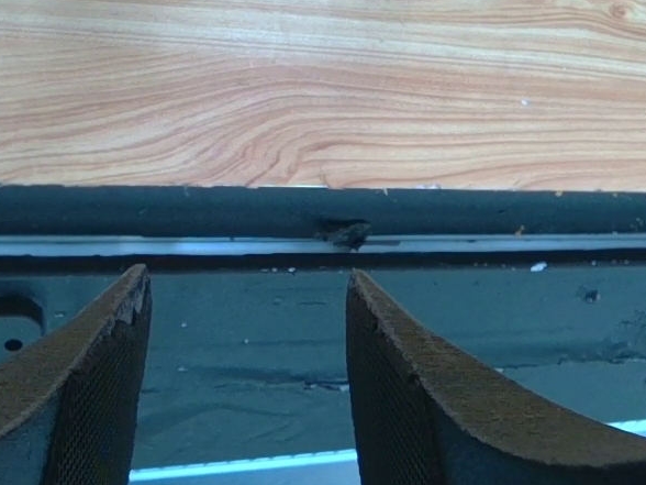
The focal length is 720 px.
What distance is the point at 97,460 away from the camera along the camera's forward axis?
0.323ft

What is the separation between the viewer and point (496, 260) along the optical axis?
0.313 m

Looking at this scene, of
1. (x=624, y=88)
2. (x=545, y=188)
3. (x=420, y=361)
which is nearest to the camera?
(x=420, y=361)

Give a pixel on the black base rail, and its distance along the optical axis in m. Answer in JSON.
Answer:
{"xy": [198, 204], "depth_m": 0.256}

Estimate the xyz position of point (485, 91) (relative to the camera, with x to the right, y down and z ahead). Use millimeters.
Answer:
(55, -52, 250)

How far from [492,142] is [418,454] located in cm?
19.4

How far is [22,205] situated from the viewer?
23.2 cm

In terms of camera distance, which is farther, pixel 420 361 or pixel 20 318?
pixel 20 318

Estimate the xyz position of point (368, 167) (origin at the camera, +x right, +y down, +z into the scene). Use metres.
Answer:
(0.015, -0.027, 0.255)

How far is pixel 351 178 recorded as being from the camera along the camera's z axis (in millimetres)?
256

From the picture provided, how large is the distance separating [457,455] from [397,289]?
0.754 ft

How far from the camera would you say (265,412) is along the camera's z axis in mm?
325

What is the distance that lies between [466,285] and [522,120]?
80mm

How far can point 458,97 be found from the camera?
0.248 m

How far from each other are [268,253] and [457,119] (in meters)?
0.087

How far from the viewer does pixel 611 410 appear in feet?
1.345

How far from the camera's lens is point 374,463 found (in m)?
0.116

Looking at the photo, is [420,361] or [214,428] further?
[214,428]
